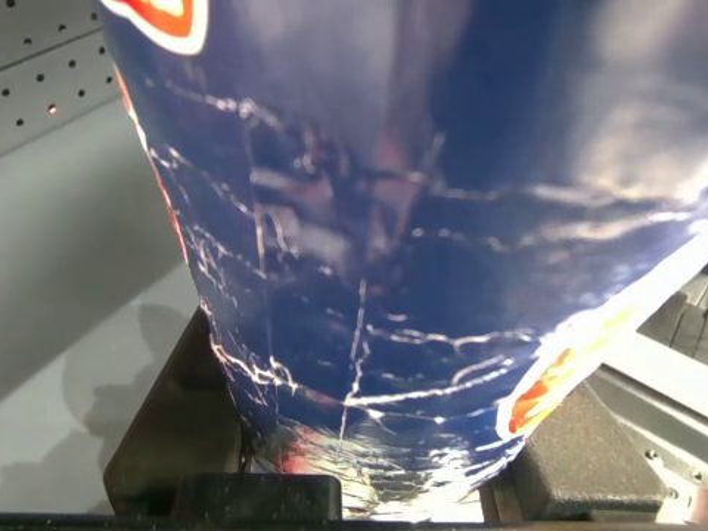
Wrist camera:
measured depth of the point at column 44, row 196 (cm): 29
depth to the point at column 136, row 347 (cm): 25
the point at column 142, row 384 z distance from camera (cm): 24
the point at column 40, row 341 or the point at column 636, row 407 in front: point at column 40, row 341
camera-to-point at column 2, row 323 distance (cm): 24
the point at column 6, row 285 distance from viewpoint (cm): 25
